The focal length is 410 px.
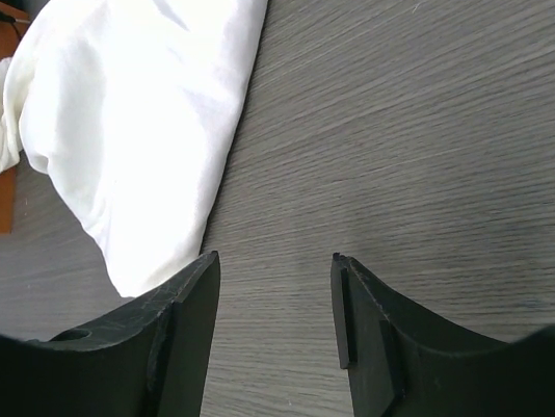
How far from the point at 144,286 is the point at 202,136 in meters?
0.118

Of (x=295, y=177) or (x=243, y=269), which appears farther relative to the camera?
(x=243, y=269)

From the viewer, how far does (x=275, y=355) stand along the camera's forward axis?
0.236 m

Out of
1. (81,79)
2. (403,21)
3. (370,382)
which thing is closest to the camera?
(370,382)

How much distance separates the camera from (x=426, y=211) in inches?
7.29

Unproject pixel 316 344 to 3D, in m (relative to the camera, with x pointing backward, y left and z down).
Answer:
(-0.218, -0.021, 0.074)

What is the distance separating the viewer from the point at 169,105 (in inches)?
11.16

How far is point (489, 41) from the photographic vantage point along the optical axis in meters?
0.175

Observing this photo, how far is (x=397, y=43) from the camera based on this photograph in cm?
20.4

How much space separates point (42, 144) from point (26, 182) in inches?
11.50

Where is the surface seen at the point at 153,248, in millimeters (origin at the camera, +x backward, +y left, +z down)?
(-294, 89, 29)

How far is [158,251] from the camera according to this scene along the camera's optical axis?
29.1 cm

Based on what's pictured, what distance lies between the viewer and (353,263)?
13.2 centimetres

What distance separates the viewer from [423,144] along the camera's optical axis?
190mm

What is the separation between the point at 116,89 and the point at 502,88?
263 mm

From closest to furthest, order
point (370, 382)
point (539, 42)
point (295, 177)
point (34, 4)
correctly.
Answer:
point (370, 382) < point (539, 42) < point (295, 177) < point (34, 4)

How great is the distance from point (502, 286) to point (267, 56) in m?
0.193

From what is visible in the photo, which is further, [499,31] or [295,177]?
[295,177]

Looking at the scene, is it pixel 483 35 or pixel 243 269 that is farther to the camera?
pixel 243 269

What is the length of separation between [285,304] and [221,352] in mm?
65

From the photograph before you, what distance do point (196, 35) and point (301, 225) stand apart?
0.480ft

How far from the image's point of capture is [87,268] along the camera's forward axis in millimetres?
410

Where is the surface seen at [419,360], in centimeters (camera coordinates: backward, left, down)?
(-6.0, -2.1, 2.3)
